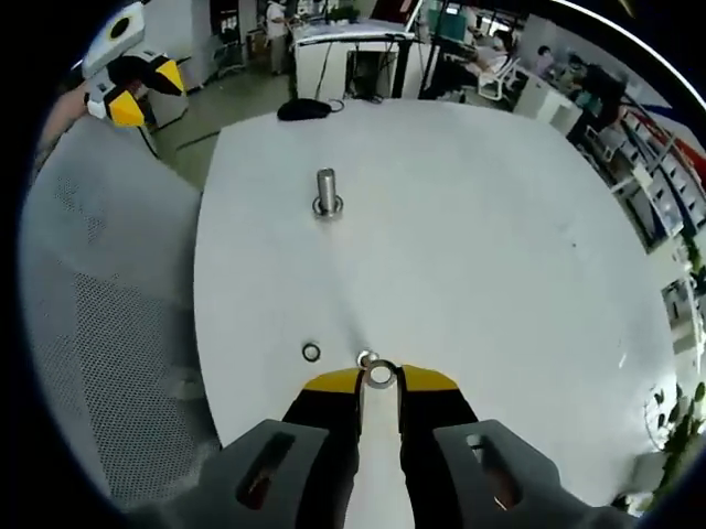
Comparing the loose washer at (311, 353) and pixel (533, 97), the more distant object is pixel (533, 97).
Pixel (533, 97) lies at a distance from pixel (210, 239) of about 376.3 cm.
The direct distance between pixel (464, 293) and pixel (247, 427) works out to 27.4 cm.
